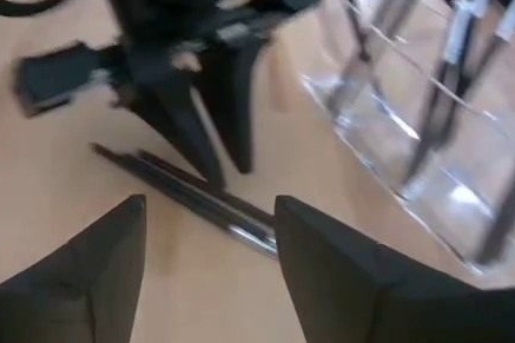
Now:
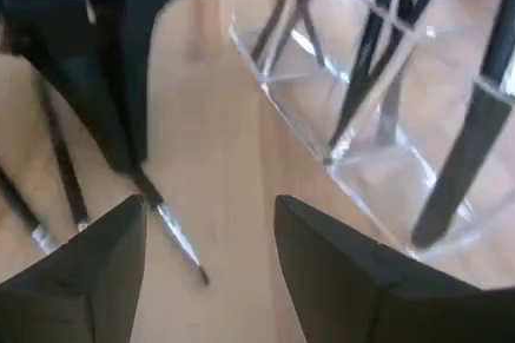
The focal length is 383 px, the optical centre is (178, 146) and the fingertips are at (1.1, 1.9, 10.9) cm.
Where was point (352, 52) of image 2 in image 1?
[414, 110]
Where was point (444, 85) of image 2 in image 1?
[490, 136]
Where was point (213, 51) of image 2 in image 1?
[293, 103]
